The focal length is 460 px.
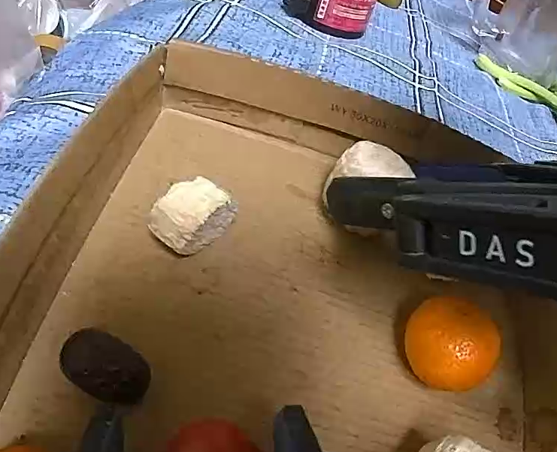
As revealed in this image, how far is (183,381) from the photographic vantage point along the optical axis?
0.135m

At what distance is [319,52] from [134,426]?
0.254m

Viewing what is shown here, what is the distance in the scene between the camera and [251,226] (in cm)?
18.3

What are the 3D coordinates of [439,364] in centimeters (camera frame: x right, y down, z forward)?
(5.5, 4.4, 14.2)

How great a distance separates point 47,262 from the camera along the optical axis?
5.32 inches

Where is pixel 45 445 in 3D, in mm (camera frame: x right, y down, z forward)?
(-67, 63, 110)

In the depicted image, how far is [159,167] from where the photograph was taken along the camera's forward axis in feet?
0.630

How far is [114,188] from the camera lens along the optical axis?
0.587ft

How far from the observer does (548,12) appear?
33.4cm

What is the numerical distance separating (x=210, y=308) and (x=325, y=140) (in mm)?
106

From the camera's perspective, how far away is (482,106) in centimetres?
33.0

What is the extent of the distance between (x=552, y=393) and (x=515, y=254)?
0.107m

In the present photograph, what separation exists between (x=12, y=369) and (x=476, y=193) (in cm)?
14.4

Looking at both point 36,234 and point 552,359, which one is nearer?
point 36,234

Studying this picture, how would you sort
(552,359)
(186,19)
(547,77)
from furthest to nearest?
(547,77)
(186,19)
(552,359)

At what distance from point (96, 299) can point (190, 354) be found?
0.122ft

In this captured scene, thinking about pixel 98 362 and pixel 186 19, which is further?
pixel 186 19

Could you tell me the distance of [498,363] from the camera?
0.178 metres

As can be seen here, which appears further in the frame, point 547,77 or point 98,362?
point 547,77

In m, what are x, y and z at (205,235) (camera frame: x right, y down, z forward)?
(-0.025, 0.003, 0.159)

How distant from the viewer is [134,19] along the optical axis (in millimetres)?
256

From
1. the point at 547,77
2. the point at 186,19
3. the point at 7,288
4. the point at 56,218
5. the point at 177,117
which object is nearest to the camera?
the point at 7,288

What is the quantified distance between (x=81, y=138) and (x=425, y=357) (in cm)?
13.7
